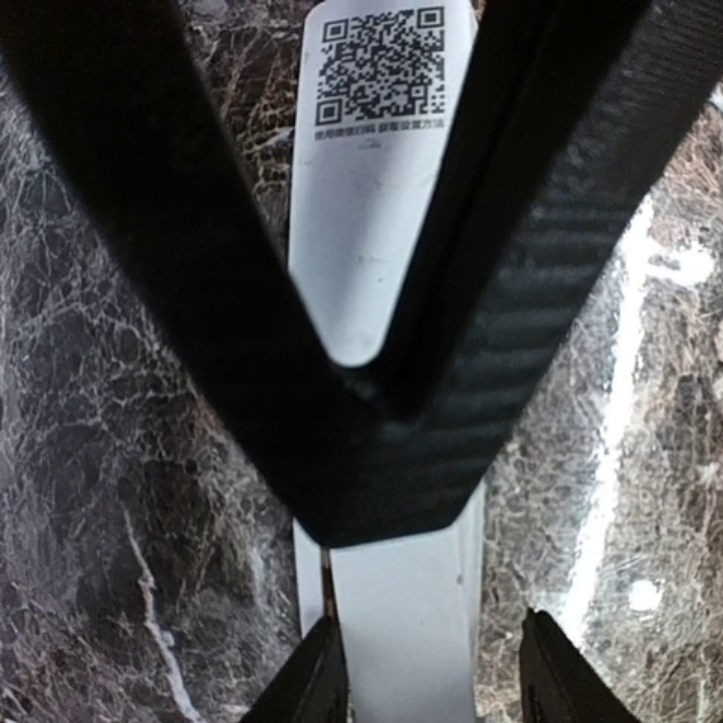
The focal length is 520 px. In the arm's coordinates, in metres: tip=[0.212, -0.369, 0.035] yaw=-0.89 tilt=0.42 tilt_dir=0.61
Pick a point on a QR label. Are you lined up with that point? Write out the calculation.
QR label: pixel (383, 61)
Where the gripper would land: (435, 637)
Error right in the picture ≈ -0.008 m
Error up in the picture ≈ 0.113 m
Picture right, in the arm's axes = (cos(yaw), sin(yaw)) = (cos(-0.89), sin(-0.89)) = (0.629, -0.777)
Picture up, in the arm's axes = (-sin(yaw), cos(yaw)) = (0.777, 0.629)
Move = error right × picture right + error up × picture up = -0.008 × (0.629, -0.777) + 0.113 × (0.777, 0.629) = (0.083, 0.077) m
Goal = tip + move = (0.212, -0.369) + (0.083, 0.077) = (0.295, -0.292) m
Distance to move = √(0.083² + 0.077²) = 0.113 m
Lined up (within 0.02 m)? 0.113 ≥ 0.02, so no
